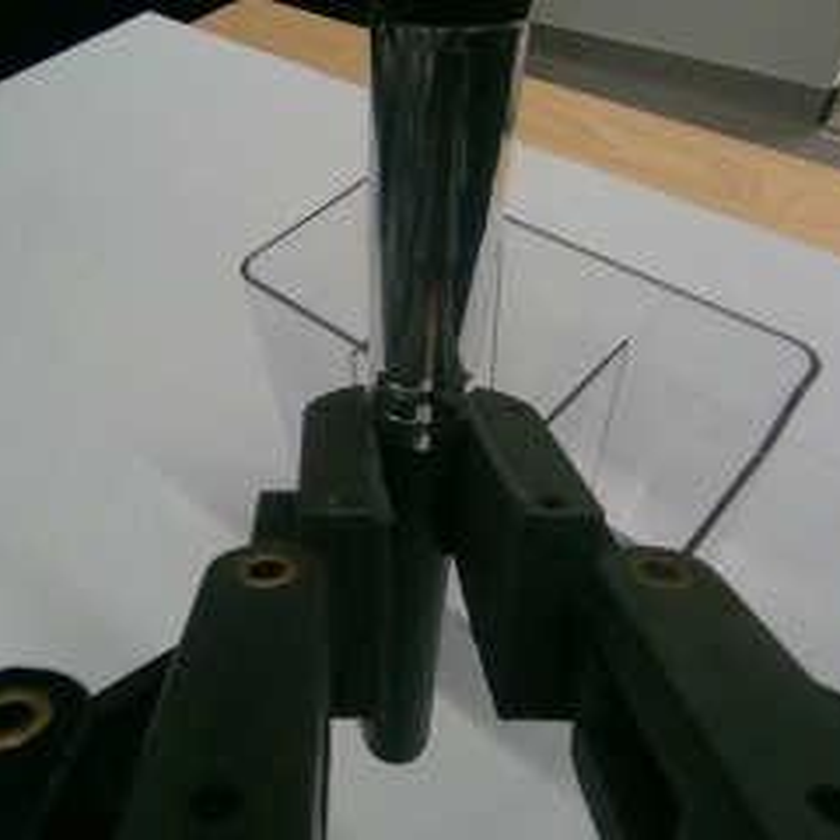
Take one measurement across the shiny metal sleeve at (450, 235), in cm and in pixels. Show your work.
Actual size ≈ 1.4 cm
Edge pixels: (373, 235), (499, 236)
Size in the image = √((499 - 373)² + (236 - 235)²) = 126 px
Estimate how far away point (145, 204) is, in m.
0.410
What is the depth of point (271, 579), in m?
0.072
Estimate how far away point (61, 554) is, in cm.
27.0
